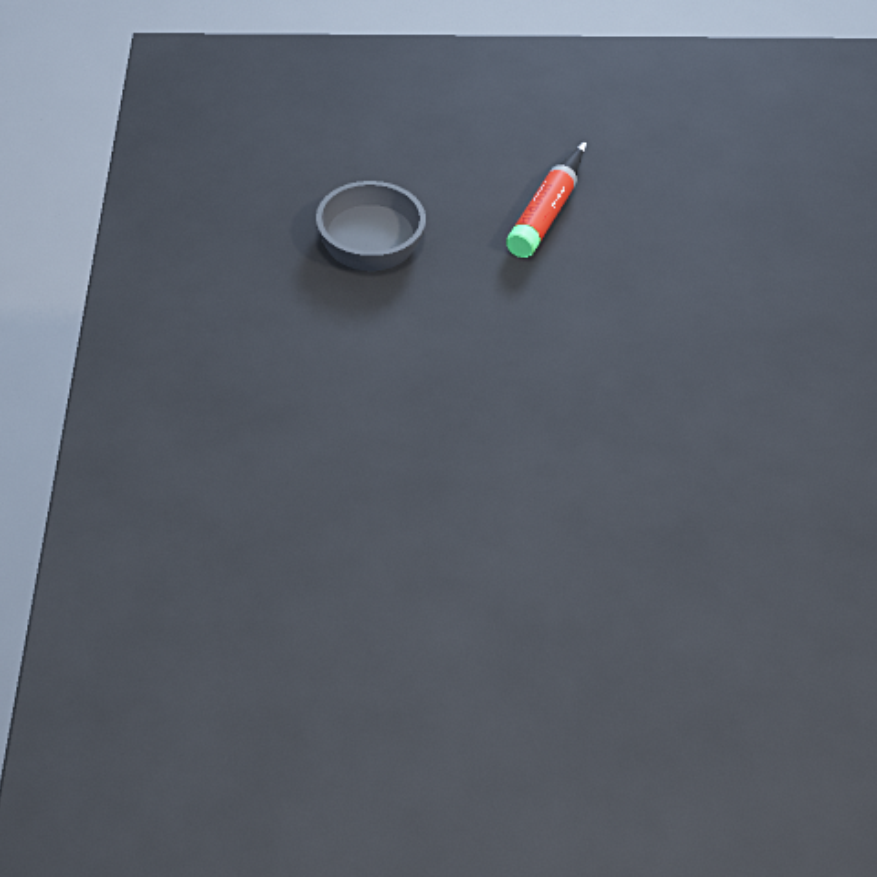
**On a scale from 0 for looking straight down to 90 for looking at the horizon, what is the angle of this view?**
roughly 39 deg

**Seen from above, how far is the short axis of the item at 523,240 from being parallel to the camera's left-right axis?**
roughly 20 deg

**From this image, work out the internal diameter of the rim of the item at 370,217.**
roughly 6 cm

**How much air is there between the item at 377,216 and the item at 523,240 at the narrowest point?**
roughly 5 cm

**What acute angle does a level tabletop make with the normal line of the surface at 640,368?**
roughly 90 deg

